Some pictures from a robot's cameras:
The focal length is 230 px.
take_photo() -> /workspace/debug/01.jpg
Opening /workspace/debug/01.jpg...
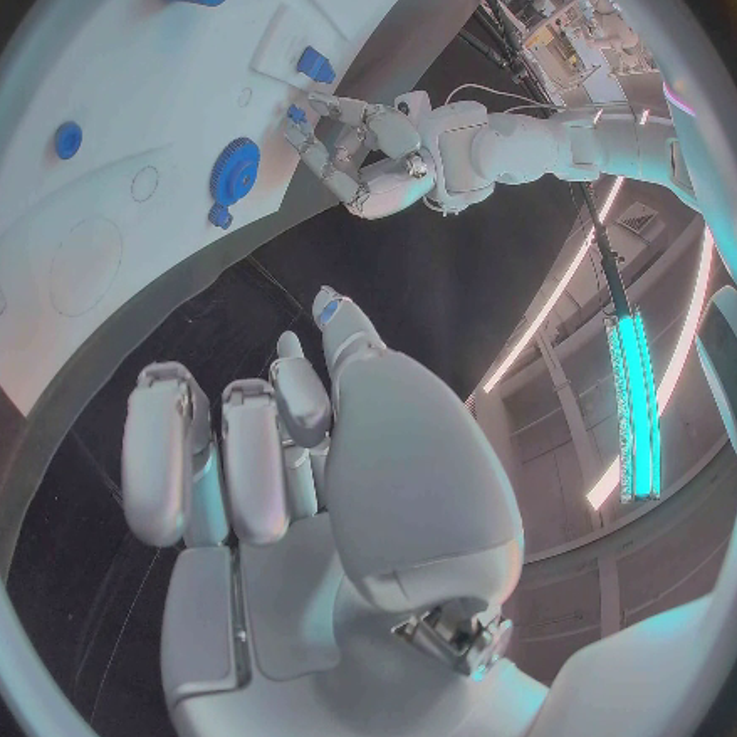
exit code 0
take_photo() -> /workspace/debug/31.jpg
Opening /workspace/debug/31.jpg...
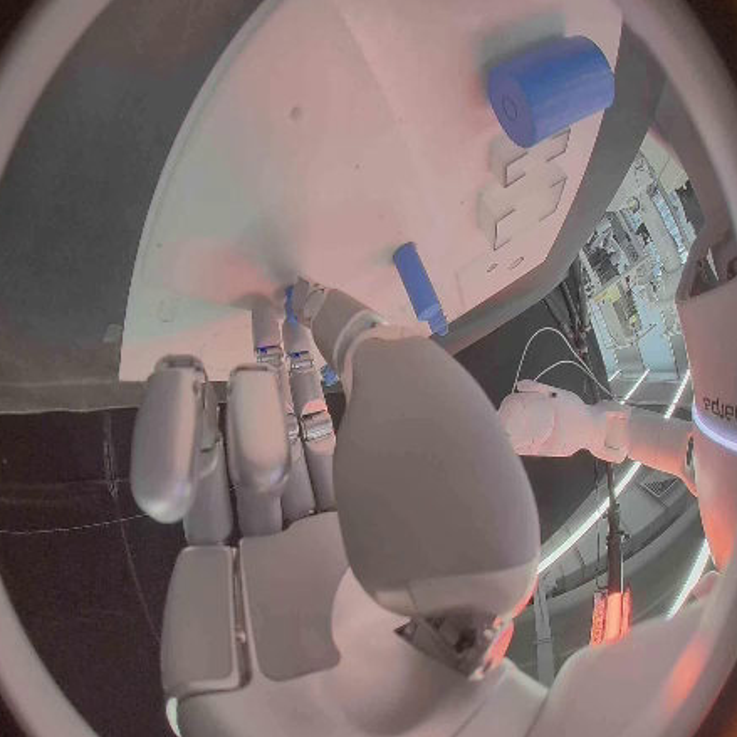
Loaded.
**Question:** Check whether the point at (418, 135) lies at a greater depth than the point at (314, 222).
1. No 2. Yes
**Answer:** 1

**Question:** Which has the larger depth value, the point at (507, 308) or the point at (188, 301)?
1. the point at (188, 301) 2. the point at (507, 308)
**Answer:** 2

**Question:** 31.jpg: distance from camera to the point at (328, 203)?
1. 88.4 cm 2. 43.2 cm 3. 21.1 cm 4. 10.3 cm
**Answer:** 4

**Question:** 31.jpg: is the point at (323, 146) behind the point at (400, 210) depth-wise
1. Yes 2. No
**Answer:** 2

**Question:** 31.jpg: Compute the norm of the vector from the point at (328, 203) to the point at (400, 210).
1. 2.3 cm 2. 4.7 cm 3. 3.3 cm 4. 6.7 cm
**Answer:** 2

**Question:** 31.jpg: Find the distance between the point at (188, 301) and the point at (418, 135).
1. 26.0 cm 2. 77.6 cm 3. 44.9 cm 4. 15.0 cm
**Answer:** 4

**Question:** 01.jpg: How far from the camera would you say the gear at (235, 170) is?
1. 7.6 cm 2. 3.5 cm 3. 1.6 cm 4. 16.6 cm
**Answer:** 4

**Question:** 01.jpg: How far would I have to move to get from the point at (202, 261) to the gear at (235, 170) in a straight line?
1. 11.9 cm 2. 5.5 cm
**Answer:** 1

